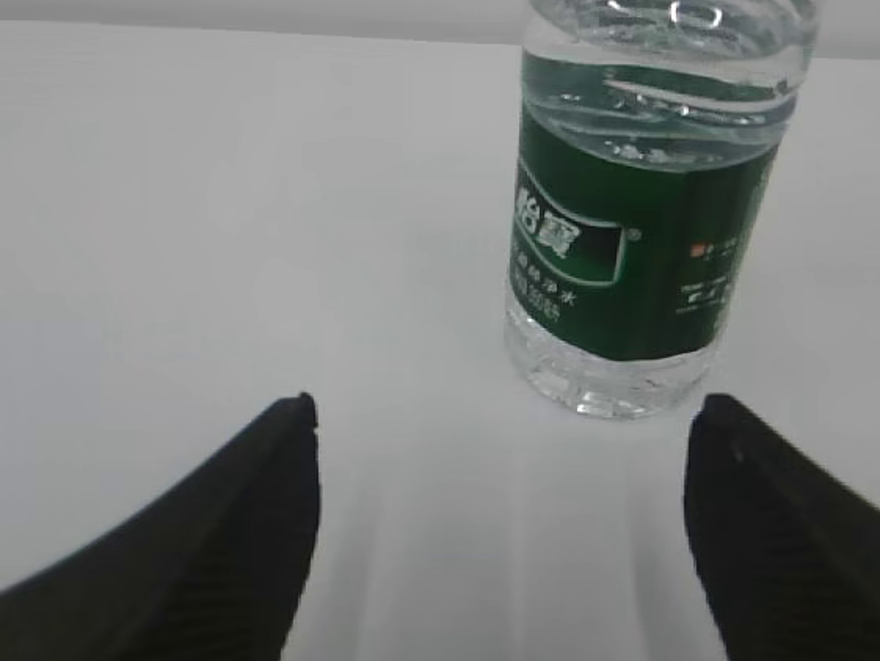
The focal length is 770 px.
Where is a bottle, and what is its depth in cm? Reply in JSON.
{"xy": [670, 33], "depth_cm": 14.3}
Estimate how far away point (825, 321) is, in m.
0.237
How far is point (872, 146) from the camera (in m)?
0.321
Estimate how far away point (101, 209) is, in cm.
26.6
